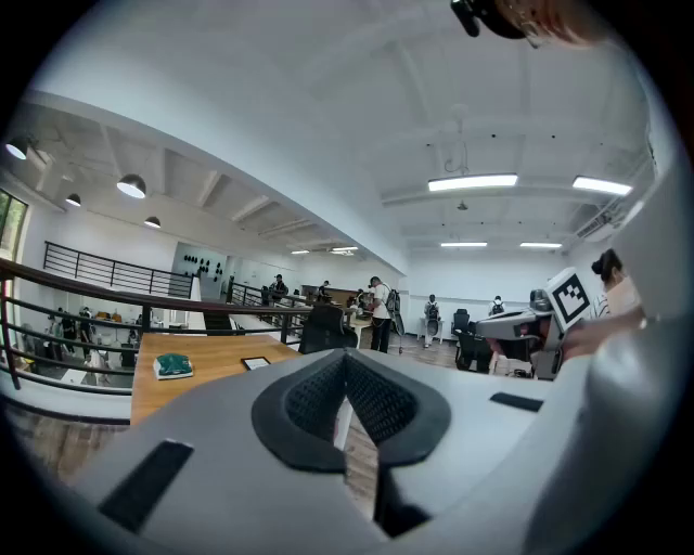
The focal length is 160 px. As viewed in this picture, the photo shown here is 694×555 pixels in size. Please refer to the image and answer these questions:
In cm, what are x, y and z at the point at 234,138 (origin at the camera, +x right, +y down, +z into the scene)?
(-96.7, -118.6, 103.4)

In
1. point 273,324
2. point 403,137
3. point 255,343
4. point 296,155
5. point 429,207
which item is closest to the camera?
point 255,343

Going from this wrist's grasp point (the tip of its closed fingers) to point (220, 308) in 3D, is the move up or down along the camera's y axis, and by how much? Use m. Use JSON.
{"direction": "down", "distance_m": 0.243}

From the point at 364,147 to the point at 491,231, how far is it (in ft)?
14.286

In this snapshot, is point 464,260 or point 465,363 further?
point 464,260

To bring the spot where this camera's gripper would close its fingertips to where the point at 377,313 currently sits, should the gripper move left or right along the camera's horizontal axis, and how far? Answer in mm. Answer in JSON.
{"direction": "right", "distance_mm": 590}

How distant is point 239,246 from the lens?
5.927m

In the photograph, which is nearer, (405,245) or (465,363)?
(465,363)

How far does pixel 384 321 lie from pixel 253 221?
6.027m

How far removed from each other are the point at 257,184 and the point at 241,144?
0.411m

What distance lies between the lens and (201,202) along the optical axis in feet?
14.092

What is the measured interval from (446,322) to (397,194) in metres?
4.354

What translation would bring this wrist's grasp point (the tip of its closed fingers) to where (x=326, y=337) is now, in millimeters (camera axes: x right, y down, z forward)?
(-132, 410, 995)

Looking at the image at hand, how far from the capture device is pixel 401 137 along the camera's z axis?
2.013 m

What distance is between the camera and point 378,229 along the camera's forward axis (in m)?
3.583

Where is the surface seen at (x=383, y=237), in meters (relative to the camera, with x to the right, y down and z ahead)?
(0.921, -0.817, 3.771)

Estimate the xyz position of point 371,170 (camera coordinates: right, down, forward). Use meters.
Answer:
(0.524, -1.979, 2.862)

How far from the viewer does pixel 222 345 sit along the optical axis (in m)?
0.902

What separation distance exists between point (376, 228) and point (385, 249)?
25.75 inches

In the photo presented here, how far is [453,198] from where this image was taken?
3070 mm

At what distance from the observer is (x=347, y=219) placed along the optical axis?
2.535 m

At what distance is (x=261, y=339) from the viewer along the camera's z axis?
1.205 metres

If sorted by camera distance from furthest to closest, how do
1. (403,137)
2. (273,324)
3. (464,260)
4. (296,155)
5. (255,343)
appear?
(464,260), (273,324), (403,137), (296,155), (255,343)

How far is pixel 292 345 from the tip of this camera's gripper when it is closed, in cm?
207.9

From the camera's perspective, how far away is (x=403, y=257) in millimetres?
5242

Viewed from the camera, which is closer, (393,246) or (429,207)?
(429,207)

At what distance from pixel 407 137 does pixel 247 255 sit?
6.621 m
